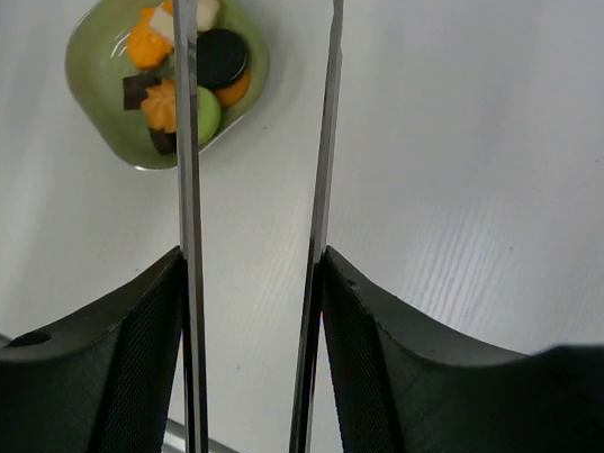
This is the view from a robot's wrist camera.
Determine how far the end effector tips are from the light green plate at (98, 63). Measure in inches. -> About 10.9 inches
